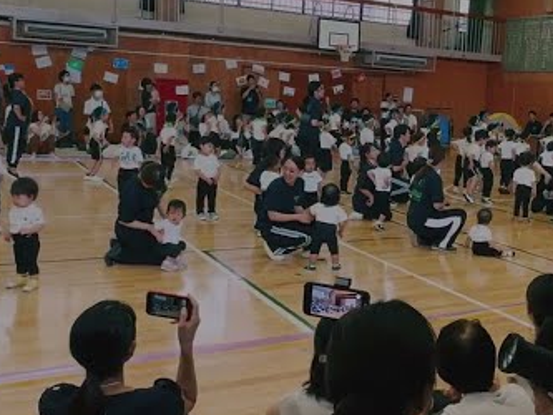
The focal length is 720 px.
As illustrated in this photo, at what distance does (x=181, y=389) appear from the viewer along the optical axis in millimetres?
2273

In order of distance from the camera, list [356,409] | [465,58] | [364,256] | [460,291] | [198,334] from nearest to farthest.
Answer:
[356,409] < [198,334] < [460,291] < [364,256] < [465,58]

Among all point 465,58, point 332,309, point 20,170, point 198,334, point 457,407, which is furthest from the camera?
point 465,58

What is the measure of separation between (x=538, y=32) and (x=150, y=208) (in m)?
14.2

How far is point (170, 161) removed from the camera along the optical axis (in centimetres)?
1070

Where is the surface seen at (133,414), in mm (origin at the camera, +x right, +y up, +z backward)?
(-350, -515, -1907)

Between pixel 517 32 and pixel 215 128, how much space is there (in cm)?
913

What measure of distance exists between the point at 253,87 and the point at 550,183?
812cm

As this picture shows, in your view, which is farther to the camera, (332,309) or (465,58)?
(465,58)

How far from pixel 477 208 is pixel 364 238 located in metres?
2.79

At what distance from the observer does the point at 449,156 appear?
16.5 metres

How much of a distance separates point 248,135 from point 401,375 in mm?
12738

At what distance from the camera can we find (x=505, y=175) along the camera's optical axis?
11.1m

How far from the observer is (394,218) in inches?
345

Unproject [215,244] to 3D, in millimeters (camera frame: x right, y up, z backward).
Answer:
(-571, -351, -7065)

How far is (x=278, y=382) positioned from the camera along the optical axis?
3834 mm

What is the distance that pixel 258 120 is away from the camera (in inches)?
508

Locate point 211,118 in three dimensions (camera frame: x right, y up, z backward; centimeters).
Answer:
(-119, 167, -1374)

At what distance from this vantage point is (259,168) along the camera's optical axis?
7358 millimetres

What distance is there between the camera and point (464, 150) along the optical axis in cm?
1035

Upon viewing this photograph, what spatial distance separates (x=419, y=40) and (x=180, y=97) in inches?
268

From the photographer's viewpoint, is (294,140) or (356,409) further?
(294,140)

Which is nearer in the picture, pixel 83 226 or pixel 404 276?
pixel 404 276
